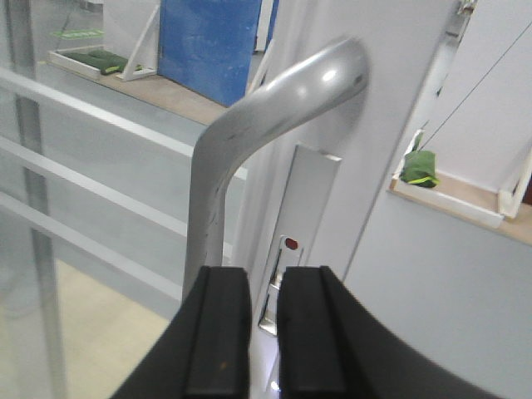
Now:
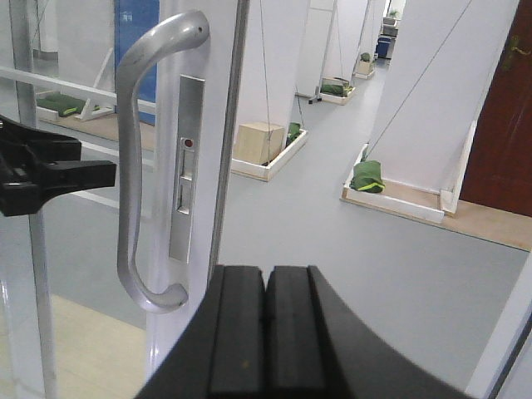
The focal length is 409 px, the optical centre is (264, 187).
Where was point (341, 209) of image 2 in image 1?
[387, 202]
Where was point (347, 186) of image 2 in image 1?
[396, 177]
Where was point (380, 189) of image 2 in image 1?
[433, 185]
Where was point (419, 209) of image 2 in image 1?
[475, 211]
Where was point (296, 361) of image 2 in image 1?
on the gripper
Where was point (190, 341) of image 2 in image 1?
on the gripper
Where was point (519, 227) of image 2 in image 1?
out of view
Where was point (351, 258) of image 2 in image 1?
[394, 260]
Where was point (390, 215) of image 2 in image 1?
[441, 214]
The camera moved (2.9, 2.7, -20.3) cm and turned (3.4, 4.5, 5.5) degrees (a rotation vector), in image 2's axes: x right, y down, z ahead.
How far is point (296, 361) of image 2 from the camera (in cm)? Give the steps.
Same point in image 1: it moves with the camera, so can't triangulate
Depth ≈ 7.9 cm
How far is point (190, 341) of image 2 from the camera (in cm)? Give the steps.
Same point in image 1: it moves with the camera, so can't triangulate
Depth ≈ 8.2 cm
